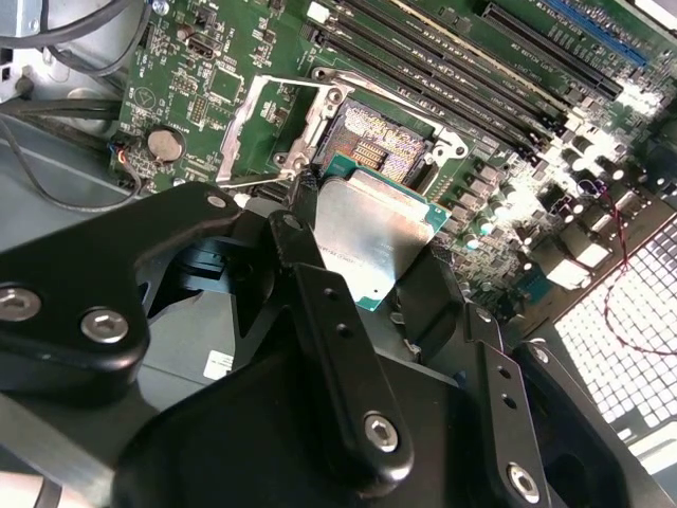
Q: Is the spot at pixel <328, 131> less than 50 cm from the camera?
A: yep
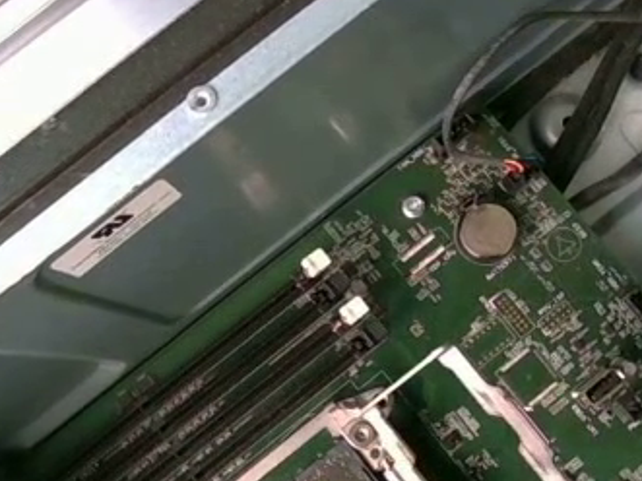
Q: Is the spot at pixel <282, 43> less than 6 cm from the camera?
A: nope
